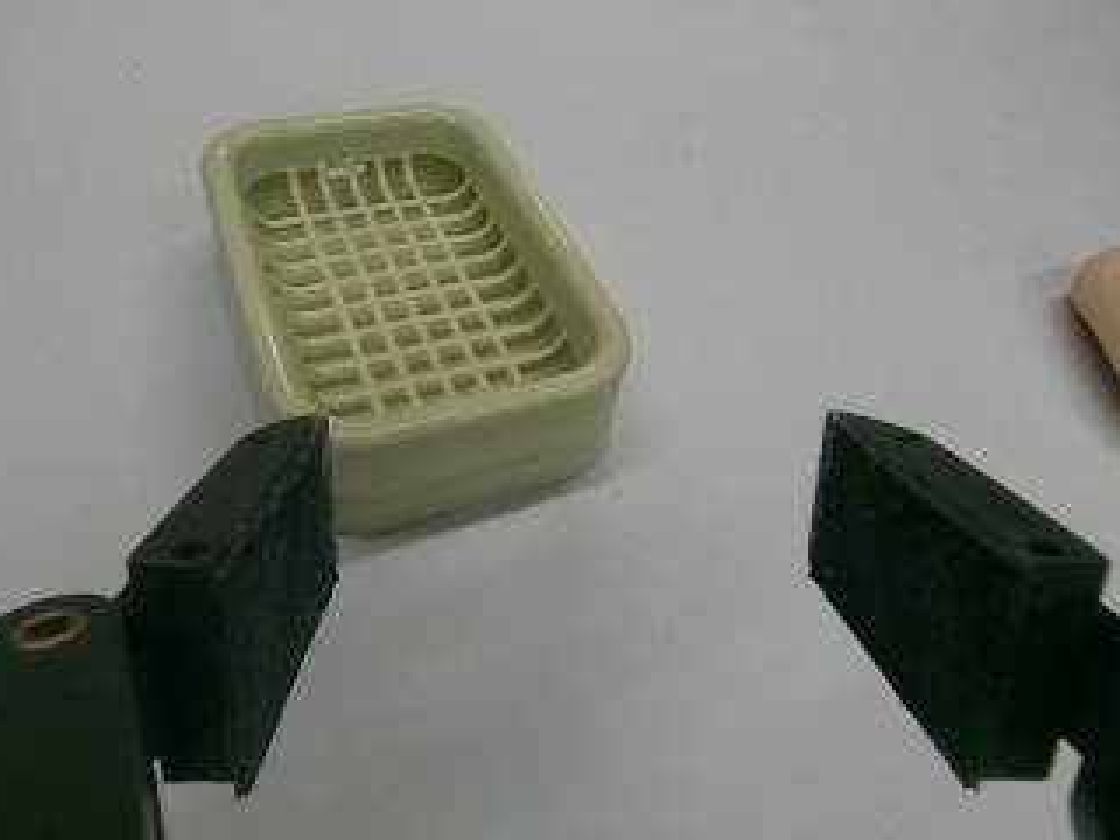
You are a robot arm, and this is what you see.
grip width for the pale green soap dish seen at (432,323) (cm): 9
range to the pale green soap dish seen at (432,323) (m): 0.20
